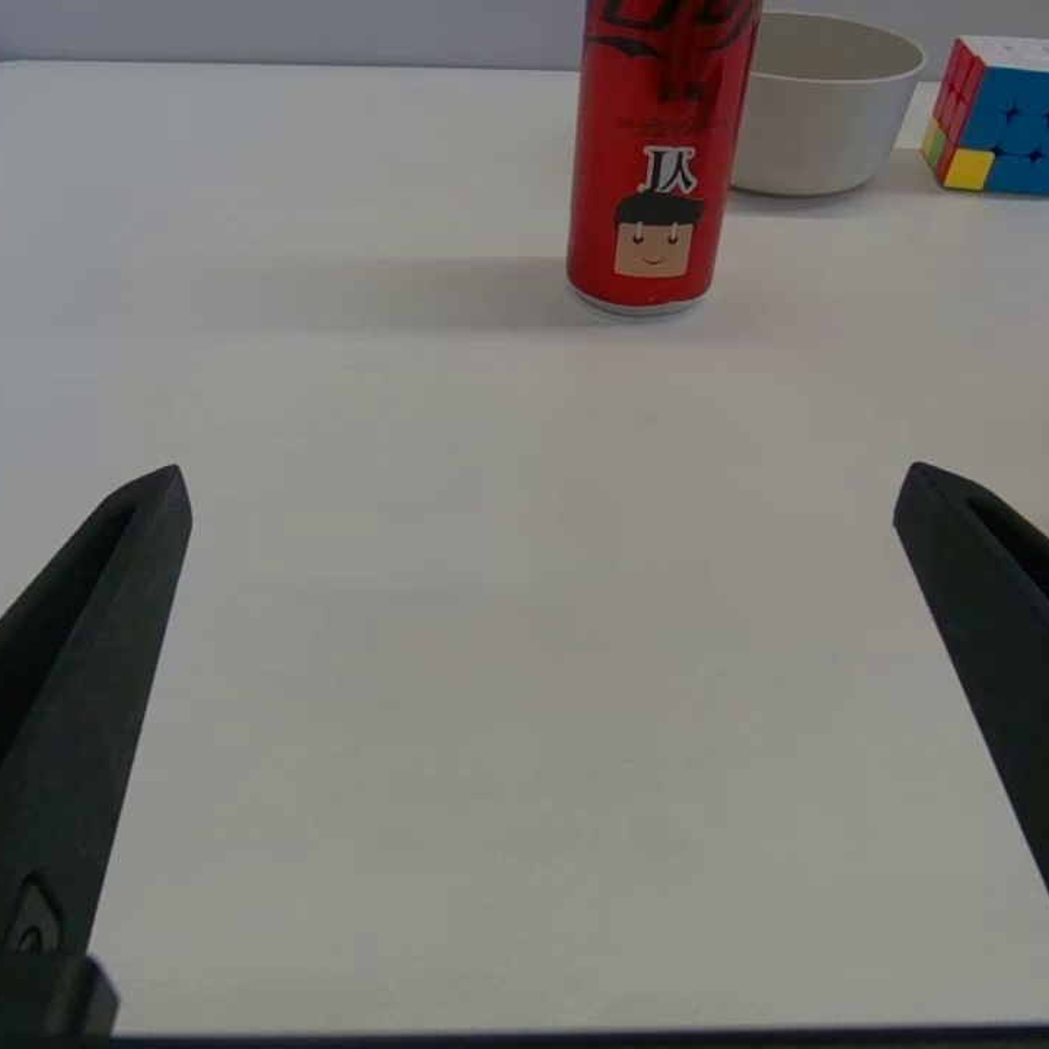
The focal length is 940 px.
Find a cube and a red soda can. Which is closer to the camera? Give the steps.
Cube: pixel (1024, 89), depth ≈ 41.6 cm
Red soda can: pixel (668, 48), depth ≈ 29.6 cm
Depths: 29.6 < 41.6
Closer to the camera: red soda can
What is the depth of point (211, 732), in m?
0.22
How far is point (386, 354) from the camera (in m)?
0.34
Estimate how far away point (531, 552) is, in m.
0.26
